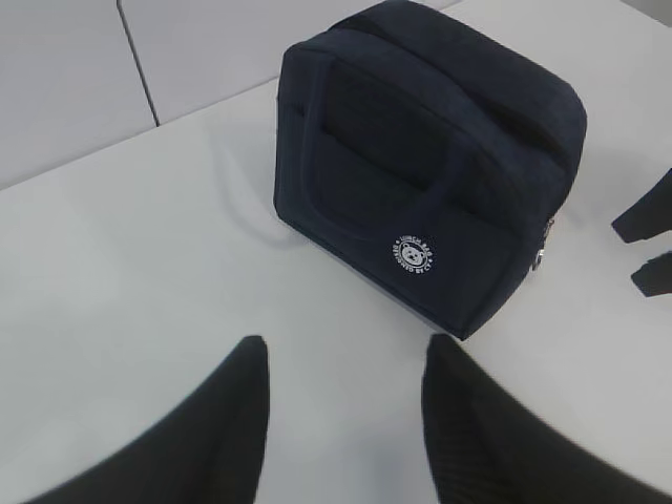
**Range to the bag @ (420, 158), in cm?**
Roughly 33.9 centimetres from the viewpoint.

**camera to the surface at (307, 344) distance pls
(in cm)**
Its depth is about 43.6 centimetres.

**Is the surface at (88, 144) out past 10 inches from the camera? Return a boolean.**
true

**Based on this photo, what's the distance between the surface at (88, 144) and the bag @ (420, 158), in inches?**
The distance is about 15.3 inches.

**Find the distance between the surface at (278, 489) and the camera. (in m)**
Close to 0.369 metres.

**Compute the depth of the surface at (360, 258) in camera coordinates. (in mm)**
454 millimetres.

